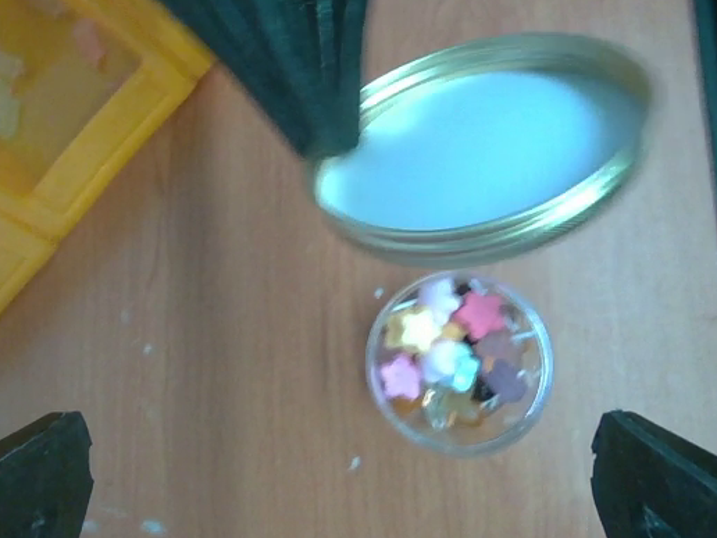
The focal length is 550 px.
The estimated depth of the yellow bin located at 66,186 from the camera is twenty-nine centimetres.
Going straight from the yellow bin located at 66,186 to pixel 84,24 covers thirteen centimetres.
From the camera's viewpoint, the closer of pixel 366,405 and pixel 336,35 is pixel 336,35.
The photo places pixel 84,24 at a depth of thirty-four centimetres.
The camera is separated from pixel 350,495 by thirty centimetres.
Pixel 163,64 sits twenty-nine centimetres from the camera.
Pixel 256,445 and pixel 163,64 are twenty-two centimetres apart.
